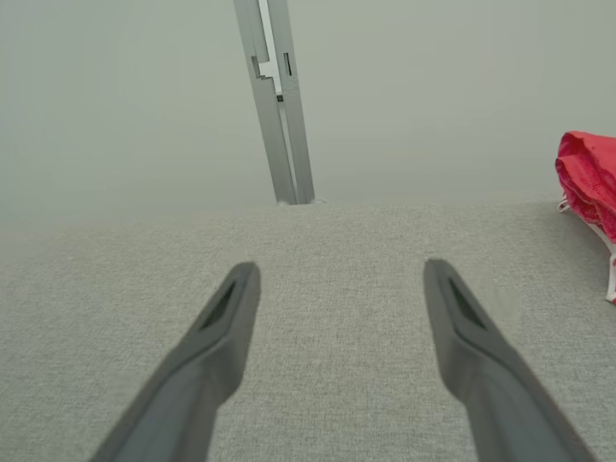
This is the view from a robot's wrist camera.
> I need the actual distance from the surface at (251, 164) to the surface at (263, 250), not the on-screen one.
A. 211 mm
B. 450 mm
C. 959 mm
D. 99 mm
B. 450 mm
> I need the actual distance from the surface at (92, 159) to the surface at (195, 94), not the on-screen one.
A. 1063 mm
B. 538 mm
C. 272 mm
C. 272 mm
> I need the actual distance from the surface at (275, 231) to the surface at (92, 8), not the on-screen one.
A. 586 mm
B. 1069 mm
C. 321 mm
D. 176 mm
A. 586 mm
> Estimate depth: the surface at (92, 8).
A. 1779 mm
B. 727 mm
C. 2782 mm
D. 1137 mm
B. 727 mm
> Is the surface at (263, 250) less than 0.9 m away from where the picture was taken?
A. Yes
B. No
A. Yes
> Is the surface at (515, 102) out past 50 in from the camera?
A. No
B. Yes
A. No
